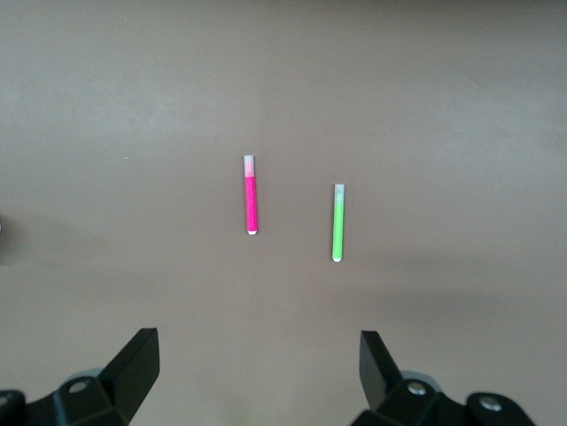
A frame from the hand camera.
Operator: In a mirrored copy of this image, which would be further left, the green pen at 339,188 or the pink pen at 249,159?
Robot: the green pen
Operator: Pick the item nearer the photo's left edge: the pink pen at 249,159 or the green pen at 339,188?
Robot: the pink pen
